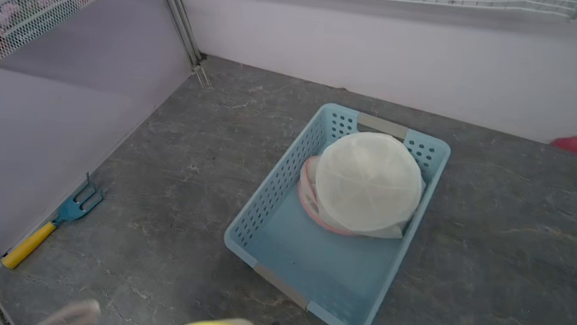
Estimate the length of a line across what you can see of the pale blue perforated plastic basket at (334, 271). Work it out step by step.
Real size: about 29.9 cm
Opposite edges: (288, 296), (378, 118)
Size in the image = sqrt((378 - 288)^2 + (296 - 118)^2) = 199 px
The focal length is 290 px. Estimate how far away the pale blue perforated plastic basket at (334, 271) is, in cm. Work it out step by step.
Distance from the camera = focal length * real size / size in the image = 290 * 29.9 / 199 = 43.6 cm
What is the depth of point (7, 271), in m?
0.552
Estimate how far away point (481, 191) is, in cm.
46.2
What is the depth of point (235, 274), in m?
0.464
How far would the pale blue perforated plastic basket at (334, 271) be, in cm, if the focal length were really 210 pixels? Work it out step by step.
Distance from the camera = focal length * real size / size in the image = 210 * 29.9 / 199 = 31.6 cm
